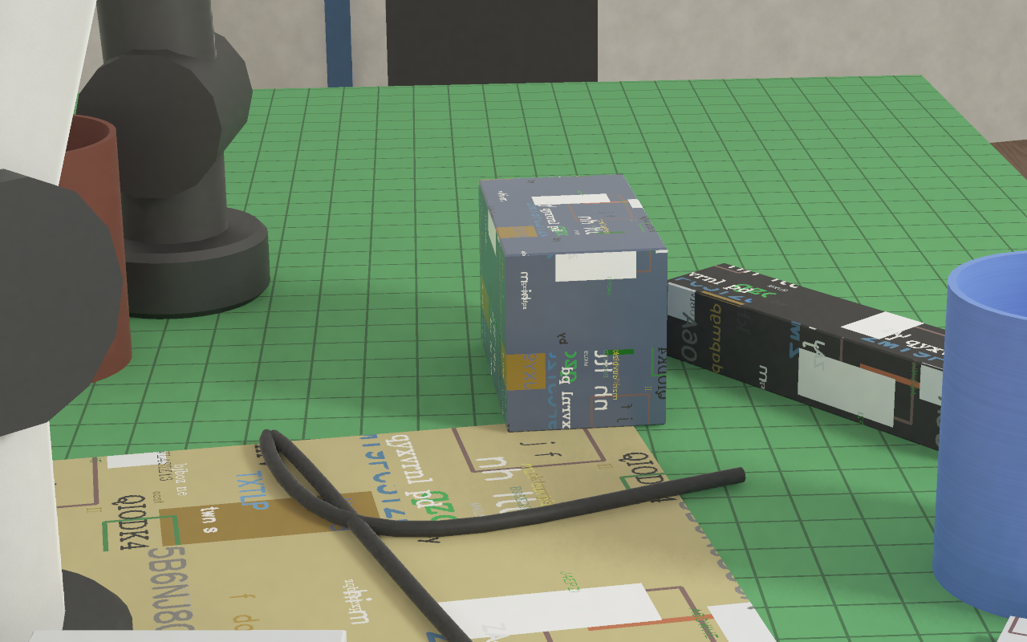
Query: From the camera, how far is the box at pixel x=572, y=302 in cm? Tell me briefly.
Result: Somewhere near 95.9 cm.
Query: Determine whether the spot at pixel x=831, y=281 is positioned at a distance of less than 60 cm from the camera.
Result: No
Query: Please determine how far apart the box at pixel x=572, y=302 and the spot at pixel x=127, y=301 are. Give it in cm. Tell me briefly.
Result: Around 23.6 cm, point to point.
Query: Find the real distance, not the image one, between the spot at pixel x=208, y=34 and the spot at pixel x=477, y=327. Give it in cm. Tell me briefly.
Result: Around 20.1 cm, point to point.
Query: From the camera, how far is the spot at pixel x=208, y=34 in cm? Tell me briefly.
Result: Estimated at 112.0 cm.
